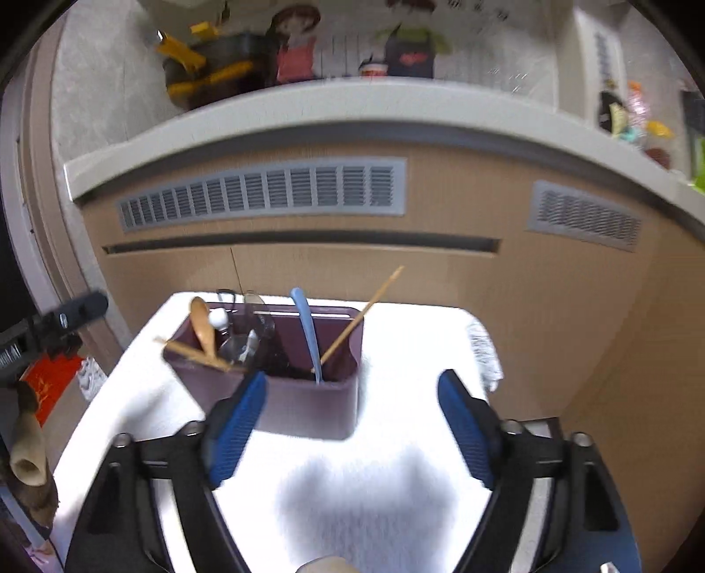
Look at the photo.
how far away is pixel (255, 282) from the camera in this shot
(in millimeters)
About 474 mm from the camera.

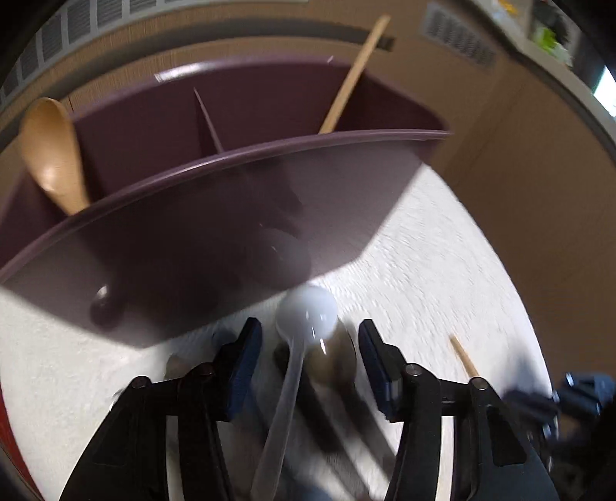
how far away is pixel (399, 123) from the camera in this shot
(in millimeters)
About 95 mm from the camera.

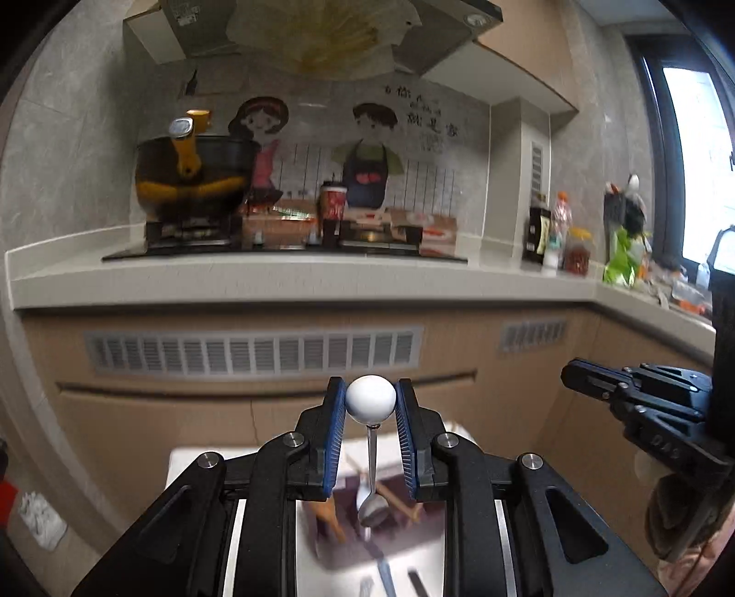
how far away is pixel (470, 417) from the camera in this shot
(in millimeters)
About 599 mm from the camera.

